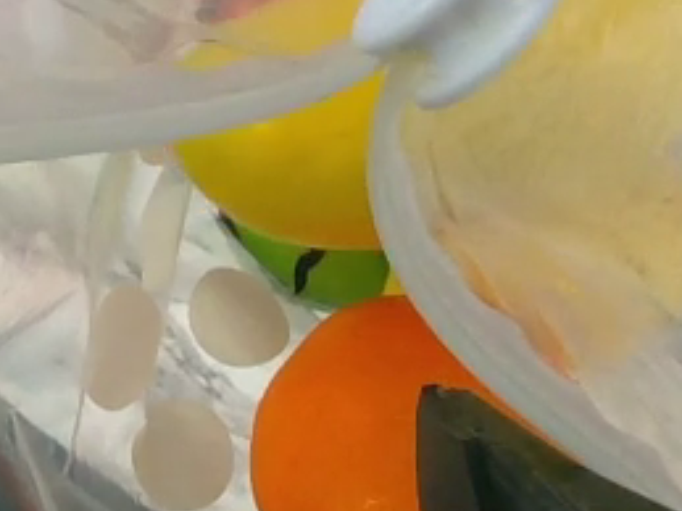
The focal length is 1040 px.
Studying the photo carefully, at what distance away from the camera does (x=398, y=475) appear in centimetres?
20.2

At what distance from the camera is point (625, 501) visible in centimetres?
10.0

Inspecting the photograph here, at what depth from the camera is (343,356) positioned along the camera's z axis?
0.219 m

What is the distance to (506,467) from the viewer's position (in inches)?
4.32

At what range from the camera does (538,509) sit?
98 millimetres

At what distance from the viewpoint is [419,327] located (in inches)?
8.76
